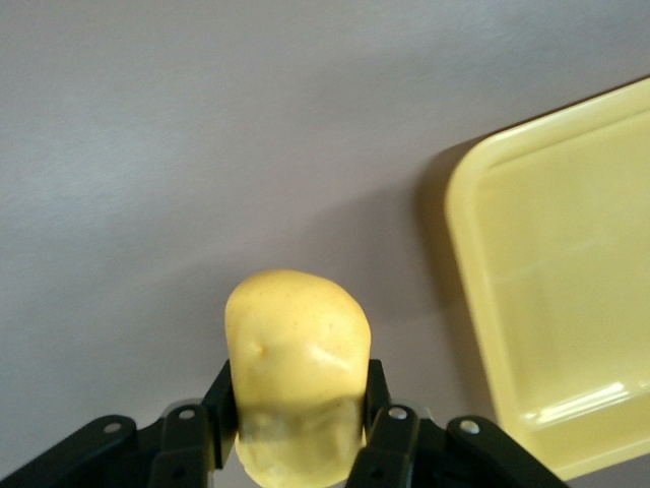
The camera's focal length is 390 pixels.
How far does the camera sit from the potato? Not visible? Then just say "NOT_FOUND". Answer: 0.126 meters
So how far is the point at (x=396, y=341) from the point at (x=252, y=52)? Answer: 0.202 meters
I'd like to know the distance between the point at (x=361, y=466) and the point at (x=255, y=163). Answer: 0.180 meters
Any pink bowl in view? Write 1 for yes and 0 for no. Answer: 0
